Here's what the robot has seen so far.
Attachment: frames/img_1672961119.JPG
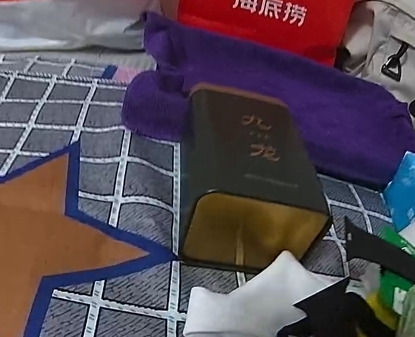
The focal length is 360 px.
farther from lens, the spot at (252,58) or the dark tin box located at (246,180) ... the spot at (252,58)
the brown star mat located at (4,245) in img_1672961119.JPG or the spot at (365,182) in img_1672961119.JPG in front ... the brown star mat located at (4,245) in img_1672961119.JPG
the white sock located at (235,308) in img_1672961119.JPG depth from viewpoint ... 0.16 meters
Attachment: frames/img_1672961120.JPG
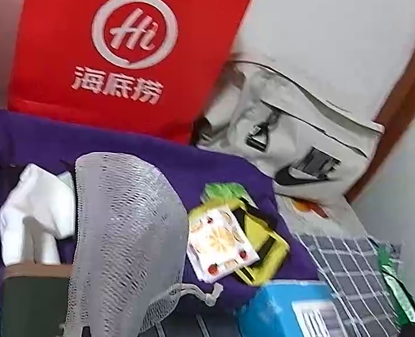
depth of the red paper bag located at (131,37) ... 0.35 meters
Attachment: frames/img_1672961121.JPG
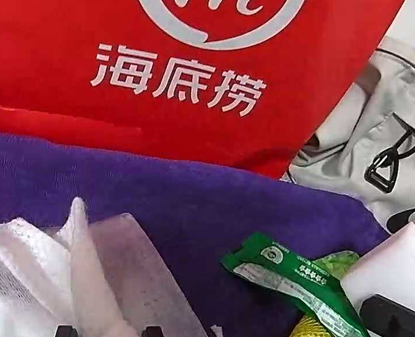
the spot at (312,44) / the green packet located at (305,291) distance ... 0.15 meters
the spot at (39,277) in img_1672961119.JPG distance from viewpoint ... 0.17 meters
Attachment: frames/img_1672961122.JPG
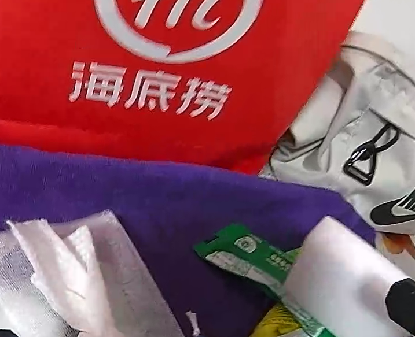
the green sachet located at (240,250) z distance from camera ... 0.26 meters
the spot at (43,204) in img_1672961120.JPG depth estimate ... 0.25 meters
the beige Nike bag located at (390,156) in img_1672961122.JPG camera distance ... 0.31 meters
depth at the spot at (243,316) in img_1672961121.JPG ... 0.21 meters
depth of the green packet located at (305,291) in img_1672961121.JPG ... 0.21 meters
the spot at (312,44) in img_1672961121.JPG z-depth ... 0.19 meters
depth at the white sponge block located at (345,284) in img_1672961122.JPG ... 0.18 meters
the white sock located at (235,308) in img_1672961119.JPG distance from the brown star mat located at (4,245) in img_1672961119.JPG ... 0.14 meters
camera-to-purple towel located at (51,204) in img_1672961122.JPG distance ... 0.22 meters
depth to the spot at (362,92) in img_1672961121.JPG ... 0.27 meters
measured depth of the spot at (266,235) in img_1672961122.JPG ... 0.29 meters
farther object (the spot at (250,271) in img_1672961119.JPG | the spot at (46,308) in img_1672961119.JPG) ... the spot at (250,271) in img_1672961119.JPG
